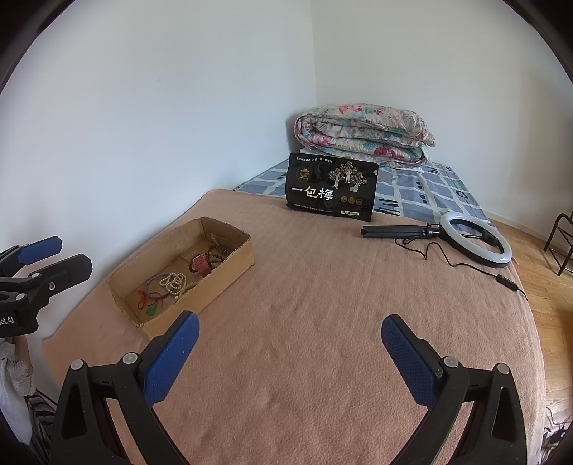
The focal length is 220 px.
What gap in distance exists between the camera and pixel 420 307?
311mm

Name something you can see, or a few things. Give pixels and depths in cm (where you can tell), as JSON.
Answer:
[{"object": "red watch", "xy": [201, 265], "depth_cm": 34.2}, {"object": "black snack bag", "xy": [331, 186], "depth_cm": 54.1}, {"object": "white bead necklace", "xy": [173, 281]}, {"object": "shallow cardboard box", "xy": [229, 271], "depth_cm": 36.6}, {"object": "folded floral quilt", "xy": [365, 137], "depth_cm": 97.9}, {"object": "pink blanket", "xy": [322, 286], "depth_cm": 37.2}]

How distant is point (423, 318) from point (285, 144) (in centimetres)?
109.5

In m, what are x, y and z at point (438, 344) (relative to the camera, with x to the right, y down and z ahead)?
(0.225, 0.144, 0.252)

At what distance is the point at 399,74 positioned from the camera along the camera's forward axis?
99.0 cm

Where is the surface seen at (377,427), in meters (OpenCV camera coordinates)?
(0.104, 0.209, 0.176)

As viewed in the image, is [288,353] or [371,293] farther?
[371,293]

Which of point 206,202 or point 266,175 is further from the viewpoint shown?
point 266,175

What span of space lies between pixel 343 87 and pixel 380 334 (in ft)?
5.192

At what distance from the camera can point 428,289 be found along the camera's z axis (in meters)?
0.343

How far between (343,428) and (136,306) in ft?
1.272

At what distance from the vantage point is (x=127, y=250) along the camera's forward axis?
0.471 metres

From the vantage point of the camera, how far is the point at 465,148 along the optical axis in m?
1.056

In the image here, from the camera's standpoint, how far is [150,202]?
513mm

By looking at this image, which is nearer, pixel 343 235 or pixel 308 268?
pixel 308 268

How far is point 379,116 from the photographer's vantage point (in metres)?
0.867

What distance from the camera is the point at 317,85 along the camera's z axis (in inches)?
49.91

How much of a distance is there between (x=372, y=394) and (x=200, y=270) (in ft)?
1.031
